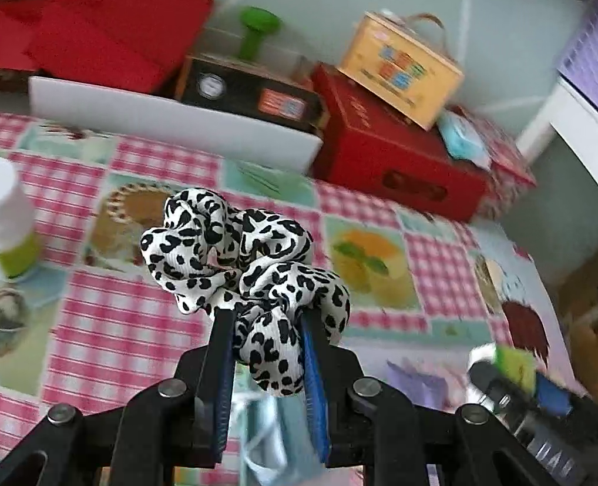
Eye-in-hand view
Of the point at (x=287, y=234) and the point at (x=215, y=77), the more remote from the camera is the point at (x=215, y=77).
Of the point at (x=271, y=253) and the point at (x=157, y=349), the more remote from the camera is the point at (x=157, y=349).
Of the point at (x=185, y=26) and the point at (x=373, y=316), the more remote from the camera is the point at (x=185, y=26).
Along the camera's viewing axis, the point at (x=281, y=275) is 122 mm out.
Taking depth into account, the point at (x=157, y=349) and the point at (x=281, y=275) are 187 mm apart.
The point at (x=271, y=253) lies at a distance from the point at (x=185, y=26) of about 455 mm.
